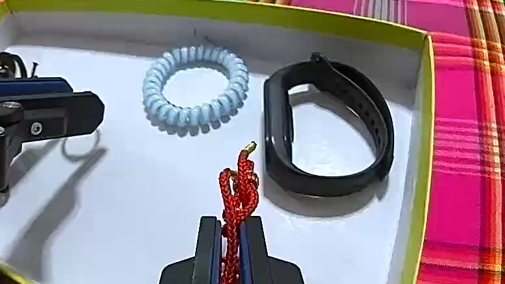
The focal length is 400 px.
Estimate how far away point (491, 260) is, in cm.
12.2
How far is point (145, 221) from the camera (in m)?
0.157
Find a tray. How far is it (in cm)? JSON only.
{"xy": [90, 222], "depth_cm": 16.0}
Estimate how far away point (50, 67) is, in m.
0.231
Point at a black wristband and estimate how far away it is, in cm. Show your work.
Position in the image: (342, 82)
Endpoints: (264, 125), (392, 125)
Size in the image = 392 − 264 = 128 px
True size ≈ 5.1 cm
Depth = focal length × true size ÷ size in the image = 400 × 5.1 ÷ 128 = 15.9 cm
